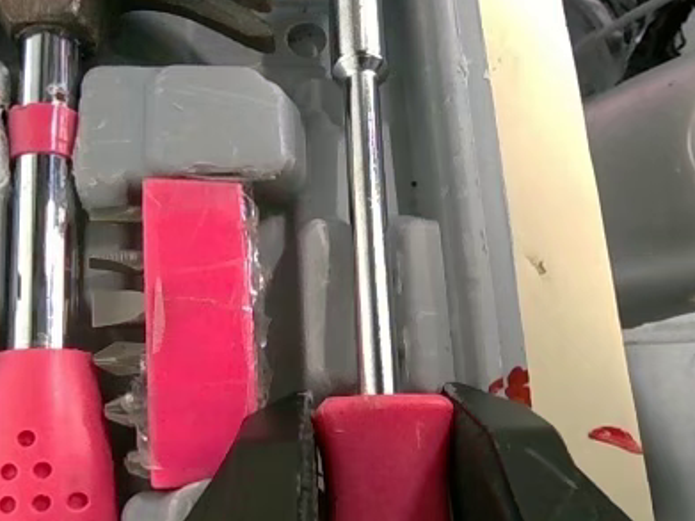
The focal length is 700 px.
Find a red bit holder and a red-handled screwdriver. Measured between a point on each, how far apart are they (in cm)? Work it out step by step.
Red bit holder: pixel (198, 331), depth ≈ 9.8 cm
Red-handled screwdriver: pixel (354, 182), depth ≈ 10.6 cm
Gap in the image plane ≈ 3.2 cm
Depth gap = 10.6 - 9.8 = 0.8 cm
Distance = sqrt(gap in the image plane^2 + depth gap^2) = sqrt(3.2^2 + 0.8^2) = 3.3 cm
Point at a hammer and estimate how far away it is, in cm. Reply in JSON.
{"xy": [36, 320], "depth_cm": 9.9}
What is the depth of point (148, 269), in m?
0.099
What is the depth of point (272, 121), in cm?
11.0
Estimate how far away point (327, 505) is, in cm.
8.6
